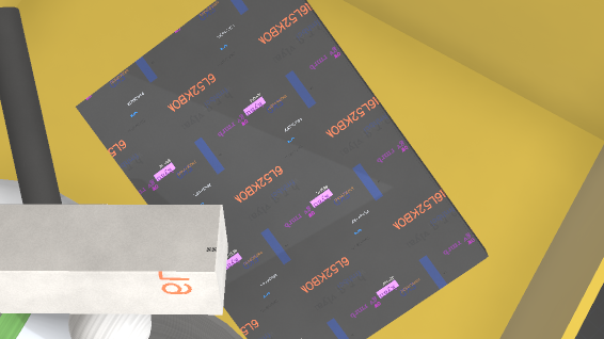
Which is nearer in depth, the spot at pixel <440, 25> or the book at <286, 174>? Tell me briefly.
That would be the book at <286, 174>.

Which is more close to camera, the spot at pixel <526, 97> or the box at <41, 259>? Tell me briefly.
the box at <41, 259>

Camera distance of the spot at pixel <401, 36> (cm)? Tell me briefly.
The depth is 78.5 cm.

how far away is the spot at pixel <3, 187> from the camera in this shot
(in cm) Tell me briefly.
69.6 cm, roughly.

